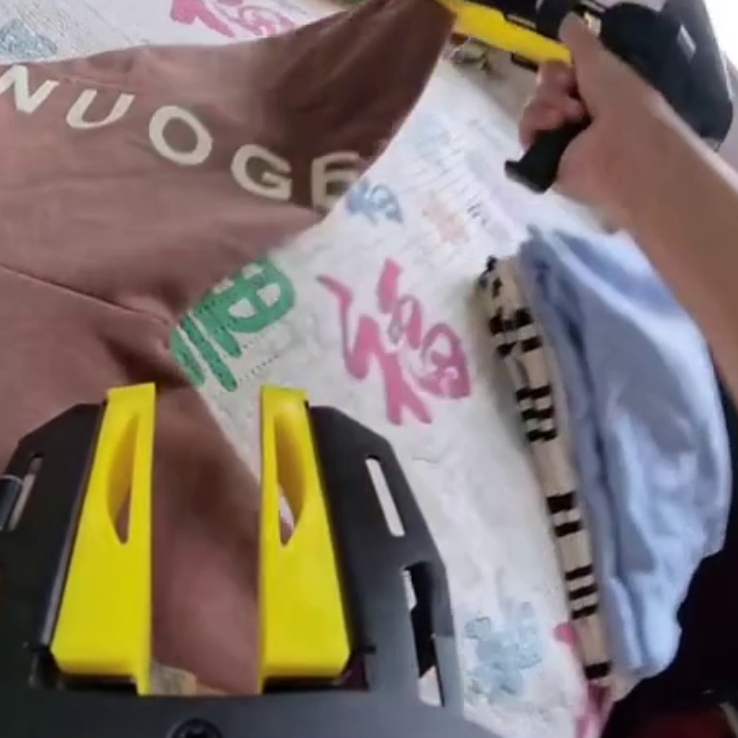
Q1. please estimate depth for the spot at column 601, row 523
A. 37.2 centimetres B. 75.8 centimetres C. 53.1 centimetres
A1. A. 37.2 centimetres

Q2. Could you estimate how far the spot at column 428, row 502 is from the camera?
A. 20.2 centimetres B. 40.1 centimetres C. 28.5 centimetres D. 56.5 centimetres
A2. C. 28.5 centimetres

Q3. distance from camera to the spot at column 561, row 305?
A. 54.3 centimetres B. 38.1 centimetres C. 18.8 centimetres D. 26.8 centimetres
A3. B. 38.1 centimetres

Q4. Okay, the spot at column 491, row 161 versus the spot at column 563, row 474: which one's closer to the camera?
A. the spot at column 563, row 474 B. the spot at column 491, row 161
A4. A. the spot at column 563, row 474

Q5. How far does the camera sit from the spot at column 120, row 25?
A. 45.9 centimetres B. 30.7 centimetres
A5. B. 30.7 centimetres

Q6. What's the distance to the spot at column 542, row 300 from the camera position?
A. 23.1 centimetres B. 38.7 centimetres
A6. B. 38.7 centimetres

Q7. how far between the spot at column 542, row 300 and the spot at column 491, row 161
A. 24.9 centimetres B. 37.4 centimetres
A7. B. 37.4 centimetres

